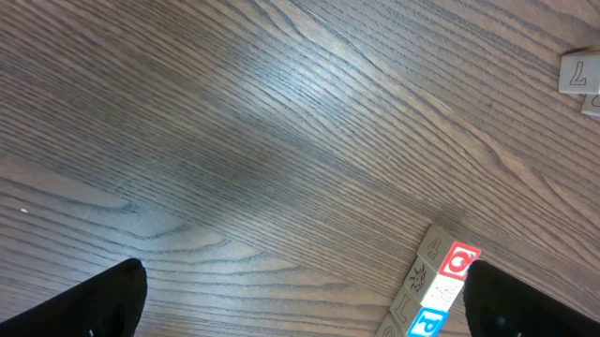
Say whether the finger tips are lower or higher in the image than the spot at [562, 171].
lower
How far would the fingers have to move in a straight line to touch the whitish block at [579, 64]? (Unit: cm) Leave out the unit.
27.5
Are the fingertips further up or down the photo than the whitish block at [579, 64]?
down
